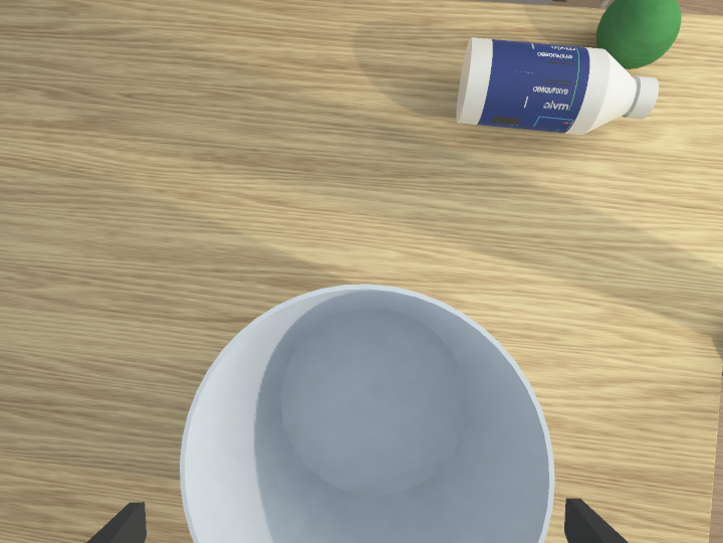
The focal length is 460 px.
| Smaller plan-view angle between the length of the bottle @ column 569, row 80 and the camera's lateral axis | 7 degrees |
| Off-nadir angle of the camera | 4 degrees |
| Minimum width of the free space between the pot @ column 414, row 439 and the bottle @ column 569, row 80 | 0.15 m |
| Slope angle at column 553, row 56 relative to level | 21 degrees |
